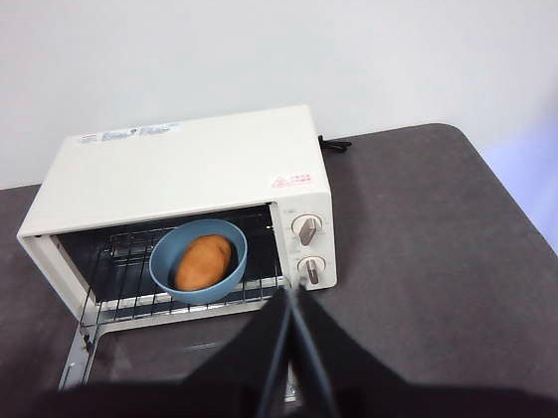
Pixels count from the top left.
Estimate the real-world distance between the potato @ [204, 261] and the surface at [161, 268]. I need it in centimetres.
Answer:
~7.0 centimetres
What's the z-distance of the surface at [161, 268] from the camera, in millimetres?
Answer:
~584 millimetres
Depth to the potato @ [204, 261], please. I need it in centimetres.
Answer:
~55.1 centimetres
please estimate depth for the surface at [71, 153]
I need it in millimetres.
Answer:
~627 millimetres
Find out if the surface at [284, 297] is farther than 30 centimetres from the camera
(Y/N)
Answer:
N
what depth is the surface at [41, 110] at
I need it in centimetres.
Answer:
~84.1 centimetres
